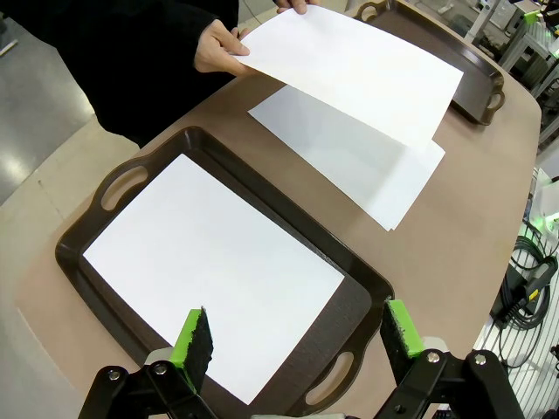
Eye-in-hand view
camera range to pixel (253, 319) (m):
0.379
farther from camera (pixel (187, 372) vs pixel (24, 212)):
pixel (24, 212)
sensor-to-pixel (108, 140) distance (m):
1.424
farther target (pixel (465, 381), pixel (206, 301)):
pixel (206, 301)
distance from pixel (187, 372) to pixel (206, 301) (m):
0.295
